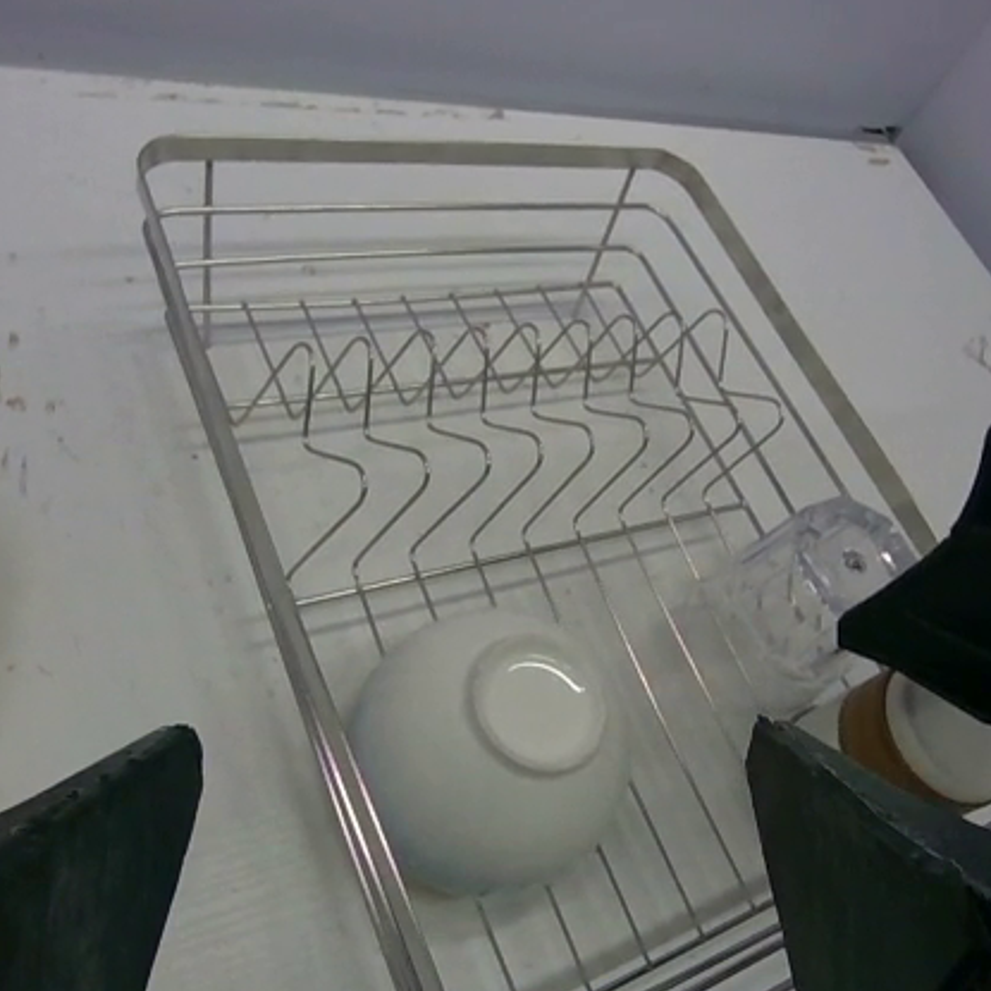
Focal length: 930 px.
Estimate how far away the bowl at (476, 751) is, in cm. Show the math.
Real span: about 10.6 cm
Edge pixels: (441, 622), (546, 881)
Span in pixels = sqrt((546 - 441)^2 + (881 - 622)^2) = 279 px
Distance = focal length * real span / span in pixels = 930 * 10.6 / 279 = 35.3 cm
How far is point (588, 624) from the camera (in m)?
0.483
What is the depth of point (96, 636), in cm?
38.7
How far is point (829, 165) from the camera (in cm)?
82.4
